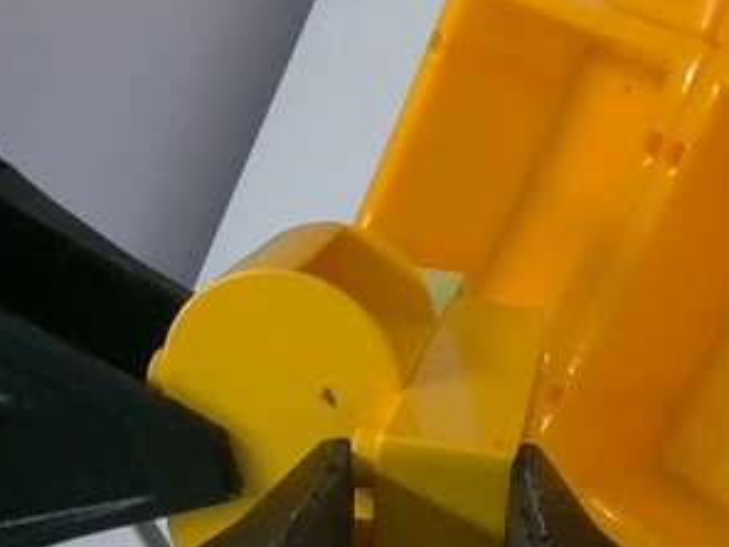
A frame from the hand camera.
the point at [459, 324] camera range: 179 millimetres.
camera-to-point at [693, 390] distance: 362 millimetres.
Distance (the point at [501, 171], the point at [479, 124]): 29 millimetres.
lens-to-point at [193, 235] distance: 662 millimetres.
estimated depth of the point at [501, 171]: 425 millimetres.
